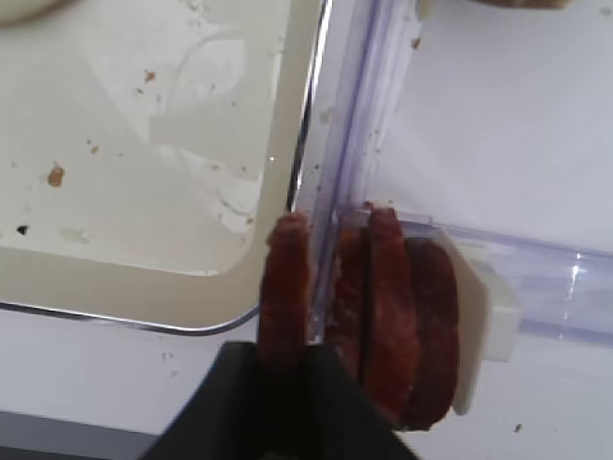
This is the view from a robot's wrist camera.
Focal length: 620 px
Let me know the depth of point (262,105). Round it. It's about 20 cm away.
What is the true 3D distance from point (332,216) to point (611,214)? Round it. roughly 10 cm
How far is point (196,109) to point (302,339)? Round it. Estimated: 11 cm.
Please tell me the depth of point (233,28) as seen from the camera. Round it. Looks like 19 cm.
